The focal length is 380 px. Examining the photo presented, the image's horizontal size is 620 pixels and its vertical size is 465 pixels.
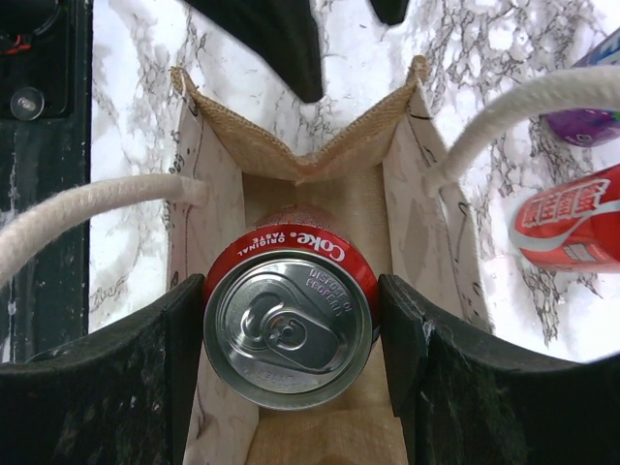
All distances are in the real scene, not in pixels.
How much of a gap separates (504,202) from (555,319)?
0.101 meters

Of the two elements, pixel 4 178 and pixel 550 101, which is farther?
pixel 4 178

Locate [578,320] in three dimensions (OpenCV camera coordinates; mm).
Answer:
(212, 68, 300)

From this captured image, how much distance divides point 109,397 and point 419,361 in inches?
2.64

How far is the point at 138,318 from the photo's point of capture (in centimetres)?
9.8

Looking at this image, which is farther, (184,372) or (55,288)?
(55,288)

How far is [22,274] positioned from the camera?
1.063 ft

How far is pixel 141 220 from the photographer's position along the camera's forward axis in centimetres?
32.4

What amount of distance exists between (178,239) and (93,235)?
204 millimetres

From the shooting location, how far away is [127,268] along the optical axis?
32.1cm

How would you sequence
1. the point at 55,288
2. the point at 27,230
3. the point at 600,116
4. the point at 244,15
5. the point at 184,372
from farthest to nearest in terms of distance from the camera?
the point at 55,288 → the point at 600,116 → the point at 244,15 → the point at 184,372 → the point at 27,230

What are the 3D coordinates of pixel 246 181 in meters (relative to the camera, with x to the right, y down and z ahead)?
(-0.054, -0.044, 0.318)

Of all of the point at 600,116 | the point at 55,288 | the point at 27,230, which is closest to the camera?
the point at 27,230

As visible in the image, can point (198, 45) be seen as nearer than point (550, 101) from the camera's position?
No

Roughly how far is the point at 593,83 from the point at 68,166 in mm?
372

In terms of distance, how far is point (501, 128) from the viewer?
115mm

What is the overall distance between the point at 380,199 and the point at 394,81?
102 mm

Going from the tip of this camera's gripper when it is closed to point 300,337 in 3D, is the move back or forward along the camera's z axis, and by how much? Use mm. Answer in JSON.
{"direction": "back", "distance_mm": 29}

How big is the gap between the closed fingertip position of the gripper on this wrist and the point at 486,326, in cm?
8.0

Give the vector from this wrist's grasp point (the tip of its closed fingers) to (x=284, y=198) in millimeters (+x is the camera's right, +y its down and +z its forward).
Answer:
(-16, -48, 167)

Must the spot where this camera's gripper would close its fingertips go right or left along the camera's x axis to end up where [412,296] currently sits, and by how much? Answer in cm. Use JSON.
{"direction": "right", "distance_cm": 3.7}

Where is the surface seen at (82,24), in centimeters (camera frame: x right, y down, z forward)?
(-20.8, -19.1, 34.3)

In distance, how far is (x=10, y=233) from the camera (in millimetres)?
79

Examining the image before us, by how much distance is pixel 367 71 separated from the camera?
0.325 m

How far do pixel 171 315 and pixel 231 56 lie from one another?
292 mm

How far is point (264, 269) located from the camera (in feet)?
0.388

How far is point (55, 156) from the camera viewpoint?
332 millimetres
